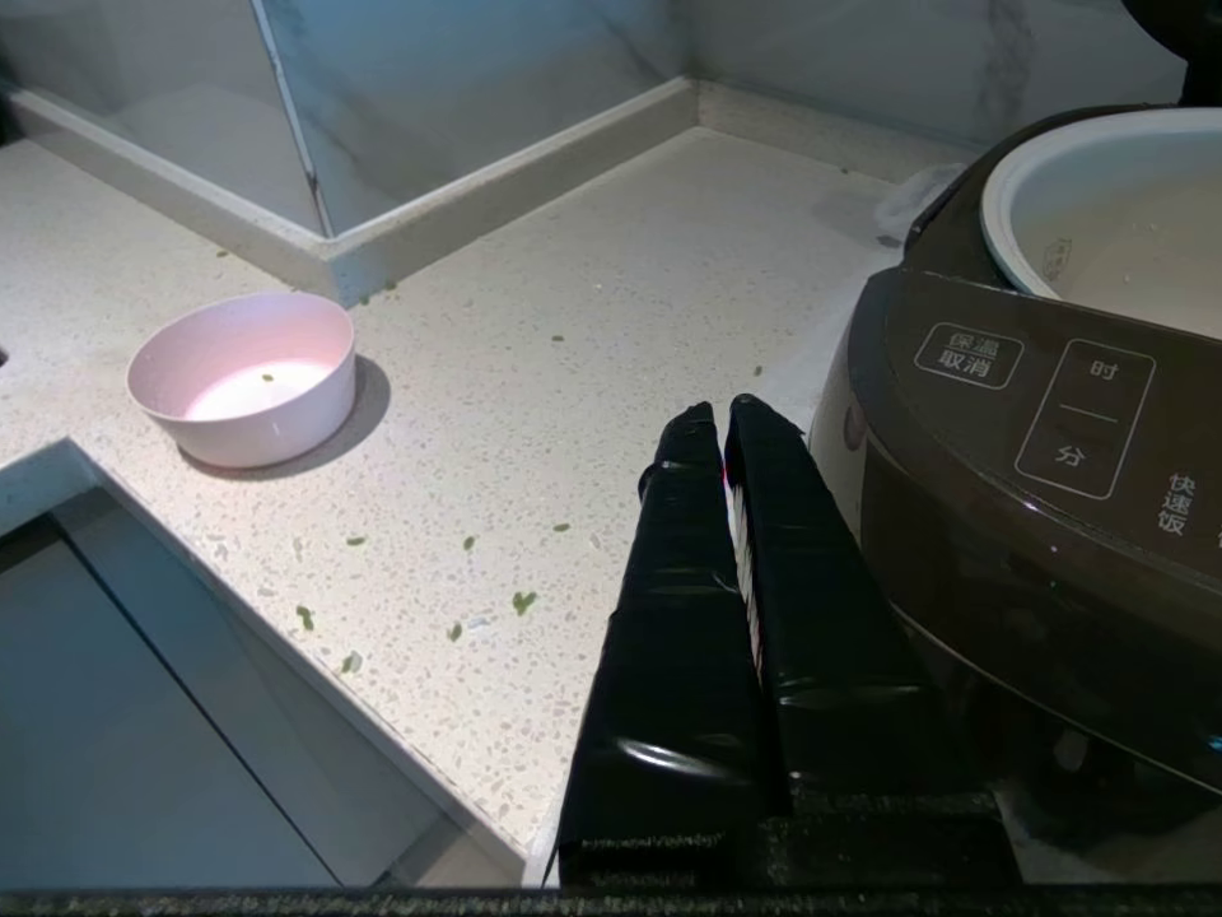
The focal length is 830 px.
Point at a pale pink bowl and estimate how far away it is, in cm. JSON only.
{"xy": [242, 371], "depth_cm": 51.0}
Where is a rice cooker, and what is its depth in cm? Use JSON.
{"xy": [1165, 284], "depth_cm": 39.2}
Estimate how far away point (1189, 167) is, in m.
0.36
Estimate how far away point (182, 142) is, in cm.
60.0
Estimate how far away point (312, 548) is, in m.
0.41
